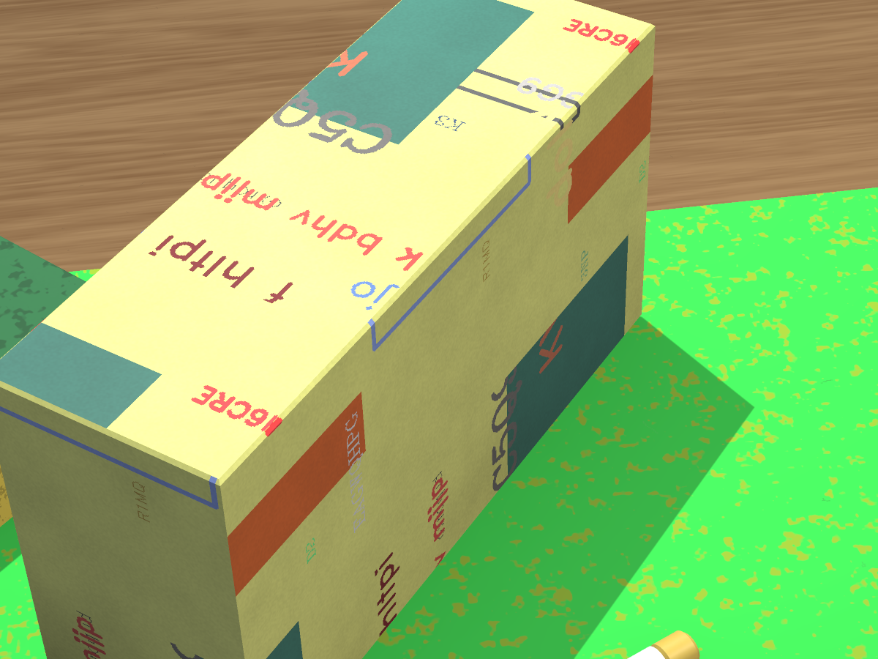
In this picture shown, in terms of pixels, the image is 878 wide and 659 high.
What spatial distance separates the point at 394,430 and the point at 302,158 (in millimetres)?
65

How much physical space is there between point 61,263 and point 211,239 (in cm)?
164.9

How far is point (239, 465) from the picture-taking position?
1.296 ft

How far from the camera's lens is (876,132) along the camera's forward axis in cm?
218.1

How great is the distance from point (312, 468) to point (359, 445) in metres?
0.018

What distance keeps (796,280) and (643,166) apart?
0.233 feet

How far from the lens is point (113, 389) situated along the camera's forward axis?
16.16 inches

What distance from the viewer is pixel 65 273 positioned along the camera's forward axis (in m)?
0.521

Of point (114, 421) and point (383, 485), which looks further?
point (383, 485)

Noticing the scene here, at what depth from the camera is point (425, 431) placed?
465 mm

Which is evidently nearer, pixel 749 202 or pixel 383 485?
pixel 383 485

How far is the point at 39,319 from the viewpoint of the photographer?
0.509 metres

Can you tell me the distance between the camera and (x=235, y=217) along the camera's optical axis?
0.450m

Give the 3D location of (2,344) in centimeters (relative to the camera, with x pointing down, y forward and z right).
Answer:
(0.4, 50.2, -10.5)

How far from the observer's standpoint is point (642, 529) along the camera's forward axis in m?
0.505

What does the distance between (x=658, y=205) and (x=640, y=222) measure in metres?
1.575

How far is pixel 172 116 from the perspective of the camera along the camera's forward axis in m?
2.239

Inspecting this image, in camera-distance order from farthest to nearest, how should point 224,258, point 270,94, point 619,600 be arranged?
point 270,94 → point 619,600 → point 224,258

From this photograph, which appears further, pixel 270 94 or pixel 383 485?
pixel 270 94

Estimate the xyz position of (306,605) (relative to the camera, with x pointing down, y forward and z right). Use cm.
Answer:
(5.8, 44.2, -2.8)

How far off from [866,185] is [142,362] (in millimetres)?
1775

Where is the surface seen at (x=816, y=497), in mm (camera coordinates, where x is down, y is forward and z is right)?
(41, 512, 93)

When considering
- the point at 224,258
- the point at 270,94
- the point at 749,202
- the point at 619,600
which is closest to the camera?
the point at 224,258
